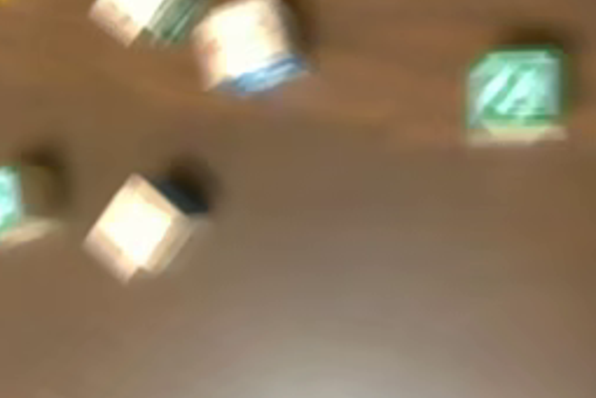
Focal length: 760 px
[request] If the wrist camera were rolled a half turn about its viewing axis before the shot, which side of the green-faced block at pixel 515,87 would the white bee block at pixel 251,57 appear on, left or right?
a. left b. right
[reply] b. right
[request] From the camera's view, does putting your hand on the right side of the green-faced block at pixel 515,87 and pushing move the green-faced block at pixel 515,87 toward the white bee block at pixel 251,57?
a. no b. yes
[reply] b. yes
